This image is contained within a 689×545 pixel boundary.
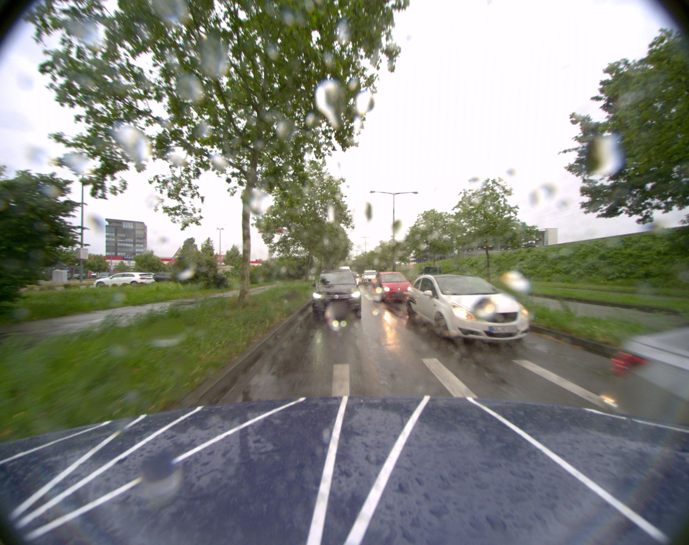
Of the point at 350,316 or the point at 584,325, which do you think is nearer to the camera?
the point at 584,325

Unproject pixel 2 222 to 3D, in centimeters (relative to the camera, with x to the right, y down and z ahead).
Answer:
(-1002, -153, 706)

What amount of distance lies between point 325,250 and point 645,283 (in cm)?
3481

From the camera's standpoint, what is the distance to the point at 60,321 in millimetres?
8041

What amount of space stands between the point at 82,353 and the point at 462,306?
738cm

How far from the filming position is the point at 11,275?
6849mm

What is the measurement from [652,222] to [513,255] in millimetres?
29289

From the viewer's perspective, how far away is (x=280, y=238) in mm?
23389

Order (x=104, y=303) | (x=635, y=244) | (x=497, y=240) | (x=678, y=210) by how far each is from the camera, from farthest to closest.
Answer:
(x=635, y=244)
(x=497, y=240)
(x=678, y=210)
(x=104, y=303)

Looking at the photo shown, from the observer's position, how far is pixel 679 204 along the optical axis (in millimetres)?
13311

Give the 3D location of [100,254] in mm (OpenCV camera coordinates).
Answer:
(-59459, -4986, 58718)

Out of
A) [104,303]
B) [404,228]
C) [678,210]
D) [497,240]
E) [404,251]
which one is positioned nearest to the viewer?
[104,303]

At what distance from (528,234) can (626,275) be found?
10.6m

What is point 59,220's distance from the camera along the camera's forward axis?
26.1 ft

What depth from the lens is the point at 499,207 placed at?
22656mm

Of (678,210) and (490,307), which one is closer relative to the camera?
(490,307)

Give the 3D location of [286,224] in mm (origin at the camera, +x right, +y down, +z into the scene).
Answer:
(-5367, -4519, 21823)

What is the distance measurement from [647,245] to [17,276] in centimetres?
4441

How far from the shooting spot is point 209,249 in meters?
33.4

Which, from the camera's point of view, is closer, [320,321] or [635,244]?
[320,321]

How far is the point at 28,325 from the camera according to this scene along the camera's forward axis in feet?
24.2

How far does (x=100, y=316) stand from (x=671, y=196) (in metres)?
28.8

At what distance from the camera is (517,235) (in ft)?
72.0
